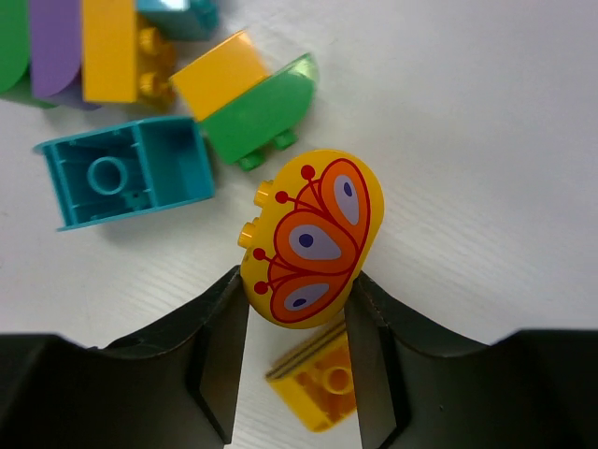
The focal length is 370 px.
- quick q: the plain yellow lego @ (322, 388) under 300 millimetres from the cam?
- Yep.
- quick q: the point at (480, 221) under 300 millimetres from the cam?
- Yep.
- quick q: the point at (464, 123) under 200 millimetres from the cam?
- Yep.
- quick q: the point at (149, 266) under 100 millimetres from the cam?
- Nope.
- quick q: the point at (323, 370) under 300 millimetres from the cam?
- Yep.
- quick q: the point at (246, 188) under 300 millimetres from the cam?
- Yep.
